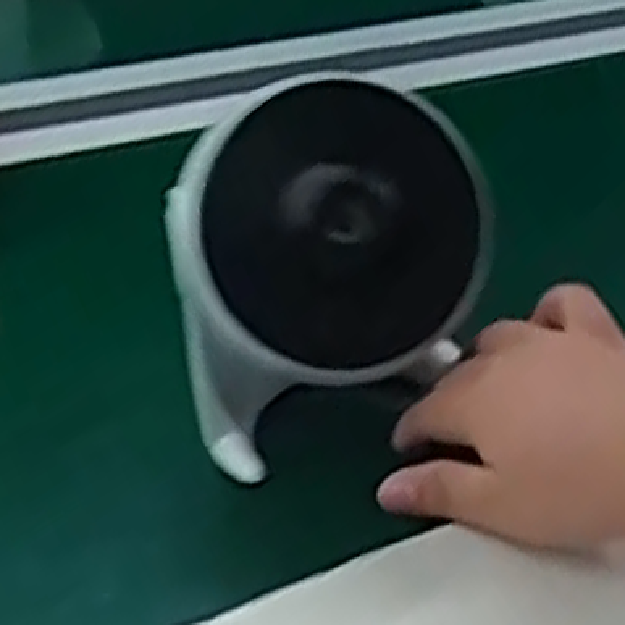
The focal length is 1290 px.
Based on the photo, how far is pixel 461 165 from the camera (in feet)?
1.568

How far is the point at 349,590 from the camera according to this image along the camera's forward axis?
0.419 m

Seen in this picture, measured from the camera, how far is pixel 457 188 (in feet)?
1.550

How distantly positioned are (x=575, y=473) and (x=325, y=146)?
0.492 feet

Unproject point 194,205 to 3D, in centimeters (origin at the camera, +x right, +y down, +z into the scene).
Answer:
(-4.2, -3.9, 46.9)

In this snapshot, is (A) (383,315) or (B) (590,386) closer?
(B) (590,386)

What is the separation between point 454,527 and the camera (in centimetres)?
44.0

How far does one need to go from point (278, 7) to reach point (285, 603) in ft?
3.666

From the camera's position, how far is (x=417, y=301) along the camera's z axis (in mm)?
469

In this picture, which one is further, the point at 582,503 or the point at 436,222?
the point at 436,222

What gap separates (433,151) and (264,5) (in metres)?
1.020

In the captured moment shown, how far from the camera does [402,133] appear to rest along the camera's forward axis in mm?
471

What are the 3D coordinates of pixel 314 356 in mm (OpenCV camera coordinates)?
(1, 16, 462)

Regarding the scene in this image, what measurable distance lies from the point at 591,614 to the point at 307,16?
3.676 ft

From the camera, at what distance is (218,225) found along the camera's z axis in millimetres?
464

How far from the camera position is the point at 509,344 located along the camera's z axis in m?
0.465

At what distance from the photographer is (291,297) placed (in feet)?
1.517

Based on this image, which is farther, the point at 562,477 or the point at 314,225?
the point at 314,225

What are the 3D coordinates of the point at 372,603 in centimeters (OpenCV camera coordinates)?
(1.9, 9.3, 41.4)

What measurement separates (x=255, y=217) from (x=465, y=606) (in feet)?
0.511

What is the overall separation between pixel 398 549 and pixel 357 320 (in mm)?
83
